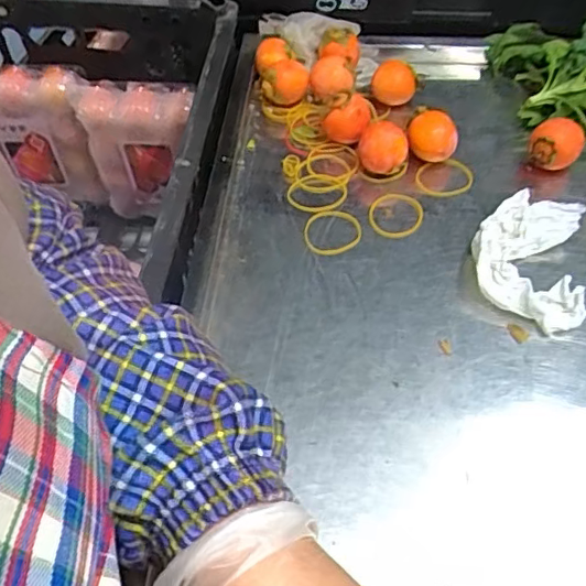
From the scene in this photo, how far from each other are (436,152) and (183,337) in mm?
350

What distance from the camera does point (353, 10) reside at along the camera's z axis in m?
0.661

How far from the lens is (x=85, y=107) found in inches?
24.71

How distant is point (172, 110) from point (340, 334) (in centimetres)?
32.6

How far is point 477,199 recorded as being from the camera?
0.527 metres

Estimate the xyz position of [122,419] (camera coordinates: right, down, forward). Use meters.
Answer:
(-0.068, 0.050, 0.246)

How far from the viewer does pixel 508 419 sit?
1.336 ft

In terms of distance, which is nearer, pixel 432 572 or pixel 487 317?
pixel 432 572

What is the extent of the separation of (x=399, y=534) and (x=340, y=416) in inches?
3.24

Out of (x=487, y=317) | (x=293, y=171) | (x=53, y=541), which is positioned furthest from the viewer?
(x=293, y=171)

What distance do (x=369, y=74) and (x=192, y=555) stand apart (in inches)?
21.49

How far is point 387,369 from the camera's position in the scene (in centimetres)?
43.1

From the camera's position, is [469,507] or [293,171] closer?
[469,507]

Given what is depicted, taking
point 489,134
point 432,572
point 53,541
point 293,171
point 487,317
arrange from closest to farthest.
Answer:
point 53,541
point 432,572
point 487,317
point 293,171
point 489,134

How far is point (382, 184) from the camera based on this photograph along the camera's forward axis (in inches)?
21.57

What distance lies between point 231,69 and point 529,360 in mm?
438

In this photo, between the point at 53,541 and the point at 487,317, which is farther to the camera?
the point at 487,317

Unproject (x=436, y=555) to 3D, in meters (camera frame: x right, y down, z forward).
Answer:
(0.083, 0.151, 0.355)

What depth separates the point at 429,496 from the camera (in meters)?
0.375

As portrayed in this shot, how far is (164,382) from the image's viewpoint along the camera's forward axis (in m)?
0.245

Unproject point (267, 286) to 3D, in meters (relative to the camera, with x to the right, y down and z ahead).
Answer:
(-0.020, -0.005, 0.471)

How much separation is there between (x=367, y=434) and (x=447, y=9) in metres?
0.490

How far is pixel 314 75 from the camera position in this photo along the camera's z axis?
0.593 meters
